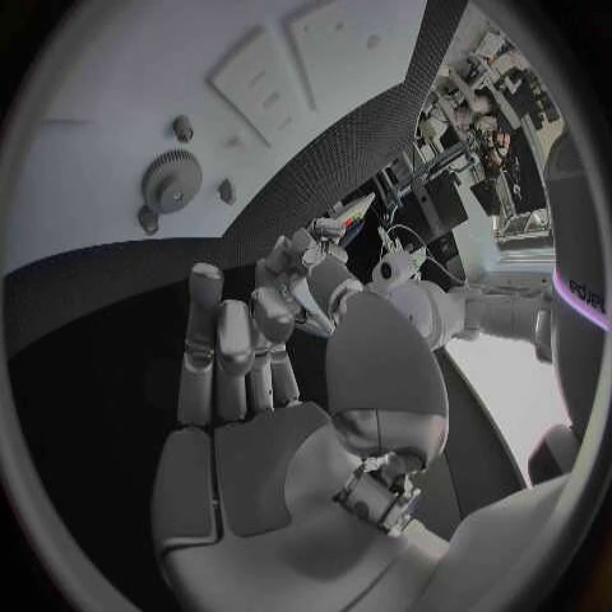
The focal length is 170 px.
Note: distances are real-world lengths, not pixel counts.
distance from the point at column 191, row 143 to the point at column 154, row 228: 78 millimeters
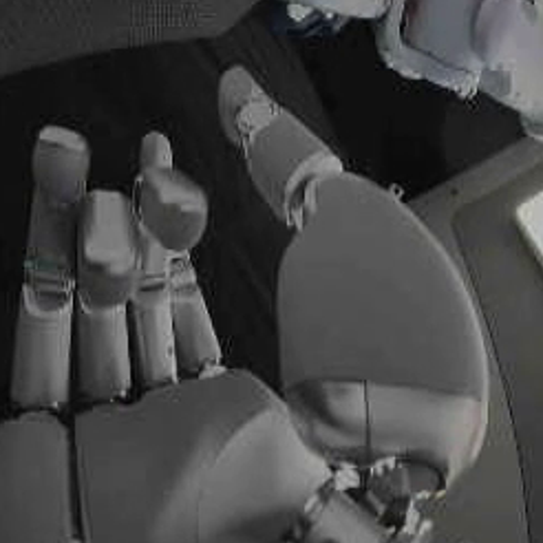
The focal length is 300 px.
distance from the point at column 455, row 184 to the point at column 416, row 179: 366 millimeters
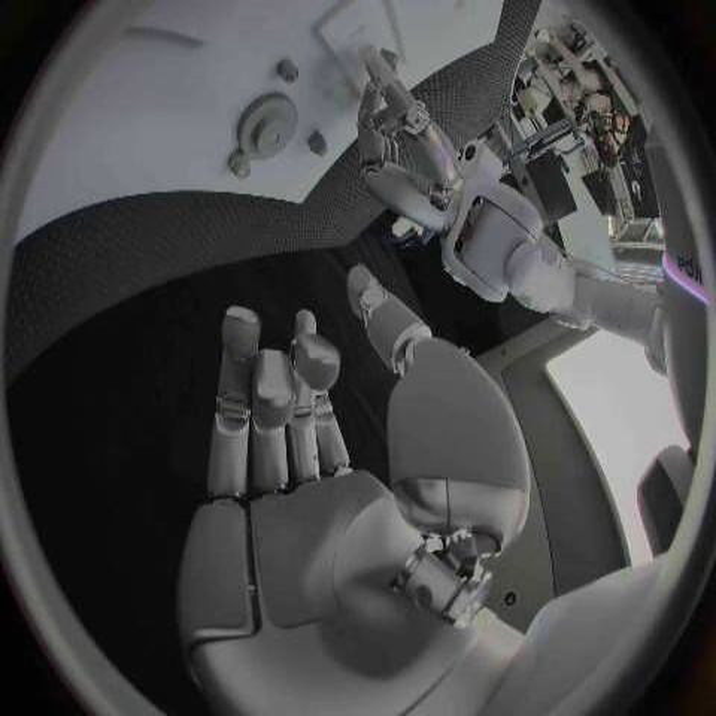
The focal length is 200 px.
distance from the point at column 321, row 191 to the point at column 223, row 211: 187 millimeters
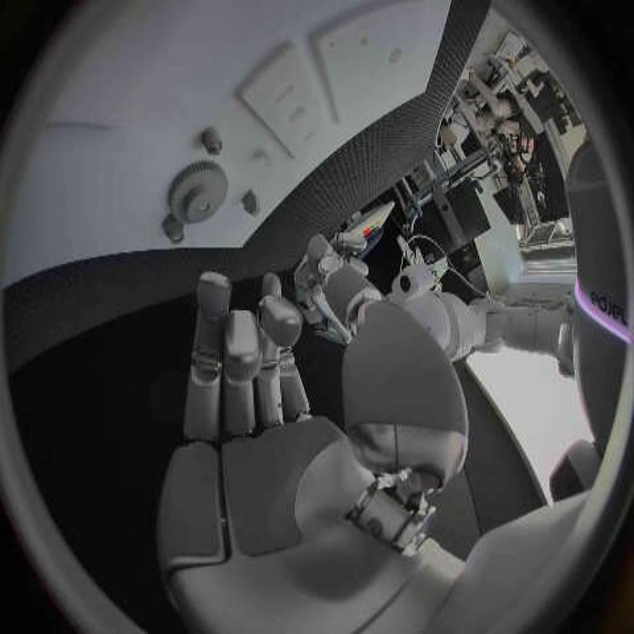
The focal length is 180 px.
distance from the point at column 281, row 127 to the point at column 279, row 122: 7 millimeters
